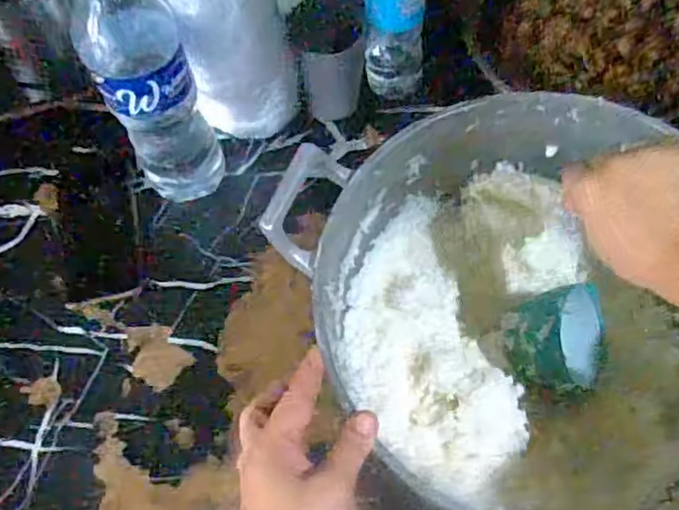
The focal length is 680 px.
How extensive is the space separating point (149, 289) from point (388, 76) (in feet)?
1.057

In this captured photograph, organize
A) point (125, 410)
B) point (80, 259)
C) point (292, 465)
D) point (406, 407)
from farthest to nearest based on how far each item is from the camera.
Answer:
1. point (80, 259)
2. point (125, 410)
3. point (406, 407)
4. point (292, 465)

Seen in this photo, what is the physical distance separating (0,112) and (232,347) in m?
0.318

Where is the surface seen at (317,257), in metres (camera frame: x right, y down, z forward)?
(-0.014, 0.002, 0.458)

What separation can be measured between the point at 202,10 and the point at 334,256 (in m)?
0.235

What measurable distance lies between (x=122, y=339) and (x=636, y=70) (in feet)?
1.829

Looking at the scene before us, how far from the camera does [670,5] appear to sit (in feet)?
2.279

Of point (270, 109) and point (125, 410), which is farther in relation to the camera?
point (270, 109)

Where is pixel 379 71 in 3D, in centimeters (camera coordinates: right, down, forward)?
(4.2, -19.0, 70.9)

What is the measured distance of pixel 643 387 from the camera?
542 mm

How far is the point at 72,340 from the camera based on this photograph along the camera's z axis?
64.4 centimetres

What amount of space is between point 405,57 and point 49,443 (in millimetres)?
492

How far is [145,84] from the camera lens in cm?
55.0

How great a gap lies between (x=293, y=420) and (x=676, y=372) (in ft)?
1.071

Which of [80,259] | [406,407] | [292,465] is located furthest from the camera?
[80,259]

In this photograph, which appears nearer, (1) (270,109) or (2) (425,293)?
(2) (425,293)

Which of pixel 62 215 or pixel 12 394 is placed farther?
pixel 62 215

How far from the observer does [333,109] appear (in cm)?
72.1

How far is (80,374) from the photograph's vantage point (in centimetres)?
63.0

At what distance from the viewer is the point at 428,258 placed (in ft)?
1.854

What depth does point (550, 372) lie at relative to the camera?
53.6 cm

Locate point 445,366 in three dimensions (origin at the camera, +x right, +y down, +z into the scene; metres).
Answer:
(0.081, 0.085, 0.514)

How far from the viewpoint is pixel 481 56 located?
2.261 ft
